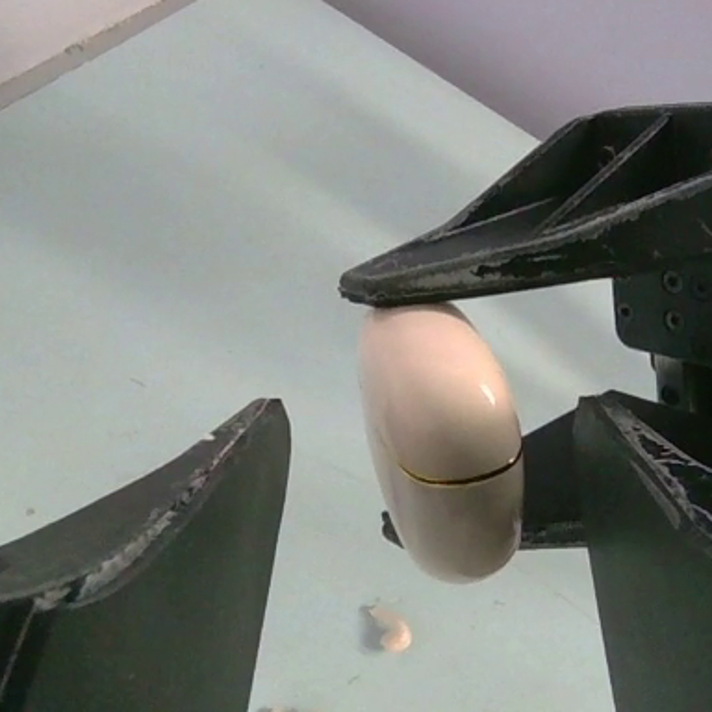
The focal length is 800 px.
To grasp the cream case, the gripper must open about 2.5 cm.
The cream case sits 12.6 cm from the camera.
